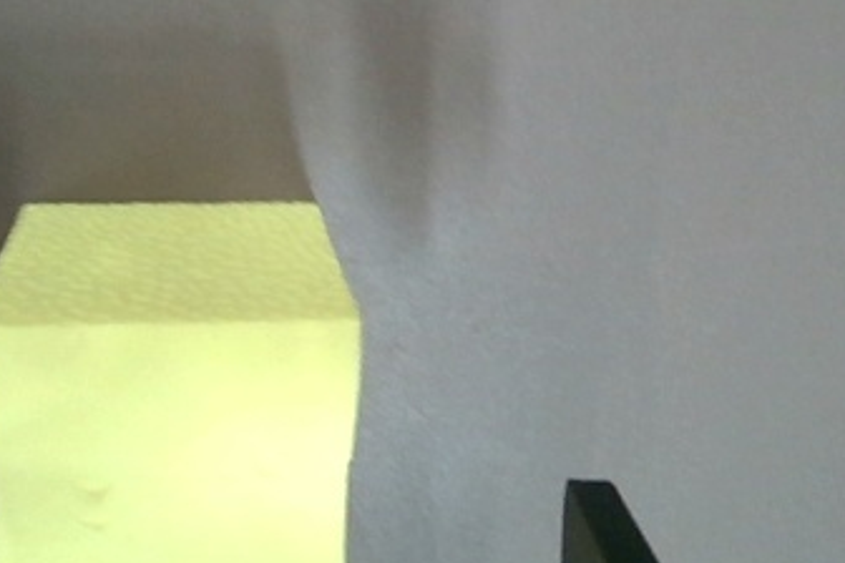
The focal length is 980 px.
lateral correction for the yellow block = Left
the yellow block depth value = 14.7 cm
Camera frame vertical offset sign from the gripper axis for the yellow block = Up
